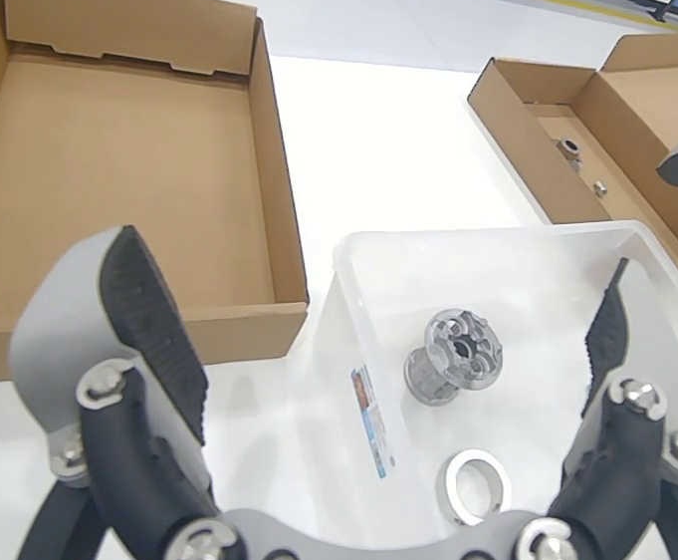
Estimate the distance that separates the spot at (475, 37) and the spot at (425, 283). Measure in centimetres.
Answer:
191.2cm
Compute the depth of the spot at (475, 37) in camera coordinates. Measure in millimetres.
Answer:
1912mm
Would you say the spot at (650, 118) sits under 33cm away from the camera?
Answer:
no
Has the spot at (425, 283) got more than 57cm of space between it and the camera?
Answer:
no
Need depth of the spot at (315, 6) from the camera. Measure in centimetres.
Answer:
167.5cm
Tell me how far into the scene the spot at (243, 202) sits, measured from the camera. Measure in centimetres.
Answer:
40.5cm
